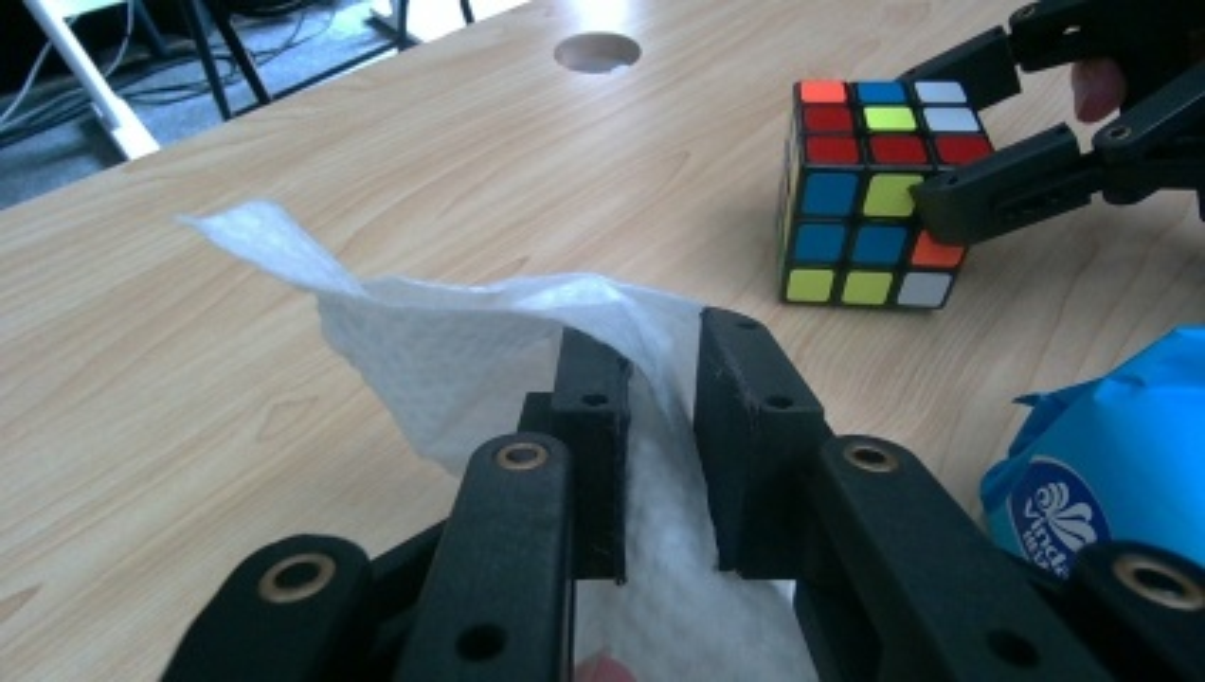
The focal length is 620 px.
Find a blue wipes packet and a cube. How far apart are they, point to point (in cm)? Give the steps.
Blue wipes packet: pixel (1098, 478), depth ≈ 12.1 cm
Cube: pixel (885, 134), depth ≈ 18.8 cm
Gap in the image plane ≈ 9.1 cm
Depth gap = 18.8 − 12.1 = 6.7 cm
Total distance = √(gap in the image plane² + depth gap²) = √(9.1² + 6.7²) = 11.3 cm
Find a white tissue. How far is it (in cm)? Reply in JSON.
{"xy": [717, 620], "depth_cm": 7.9}
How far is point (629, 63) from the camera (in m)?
0.358
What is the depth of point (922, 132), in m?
0.187
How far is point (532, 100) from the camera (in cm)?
31.9
